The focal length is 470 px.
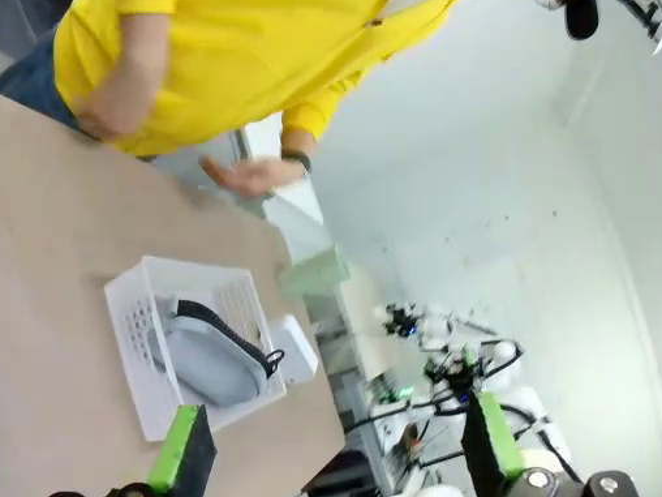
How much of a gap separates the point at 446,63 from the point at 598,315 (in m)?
1.691

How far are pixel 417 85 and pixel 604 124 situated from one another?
119.3 cm

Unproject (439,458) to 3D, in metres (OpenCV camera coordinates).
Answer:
(0.580, 1.086, 2.259)

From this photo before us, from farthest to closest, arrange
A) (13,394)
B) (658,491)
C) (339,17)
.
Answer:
(658,491) > (339,17) > (13,394)

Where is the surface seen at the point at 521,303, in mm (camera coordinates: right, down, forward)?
(1133, 315, 2635)

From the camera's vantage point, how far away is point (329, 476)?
6.873 ft

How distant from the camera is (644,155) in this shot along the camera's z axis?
2.188 meters

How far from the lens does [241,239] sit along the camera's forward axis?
0.970 metres

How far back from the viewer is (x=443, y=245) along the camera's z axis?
2.861 m

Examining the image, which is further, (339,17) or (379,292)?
(379,292)

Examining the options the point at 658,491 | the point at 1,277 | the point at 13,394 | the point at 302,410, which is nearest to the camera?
the point at 13,394

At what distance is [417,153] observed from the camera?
3115mm

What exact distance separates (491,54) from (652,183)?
1148mm

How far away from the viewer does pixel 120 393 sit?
0.480 m

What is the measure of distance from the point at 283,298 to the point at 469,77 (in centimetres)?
204.7

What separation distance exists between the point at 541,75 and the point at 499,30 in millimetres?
550

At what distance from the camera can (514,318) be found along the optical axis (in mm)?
2623

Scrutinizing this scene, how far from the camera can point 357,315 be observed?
6.166 ft

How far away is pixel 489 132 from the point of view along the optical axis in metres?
3.048

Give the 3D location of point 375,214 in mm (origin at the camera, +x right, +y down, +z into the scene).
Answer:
(293, -220, 3055)

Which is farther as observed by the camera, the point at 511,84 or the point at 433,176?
the point at 433,176

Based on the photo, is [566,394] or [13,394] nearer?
[13,394]

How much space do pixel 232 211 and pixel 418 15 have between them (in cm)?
54.6
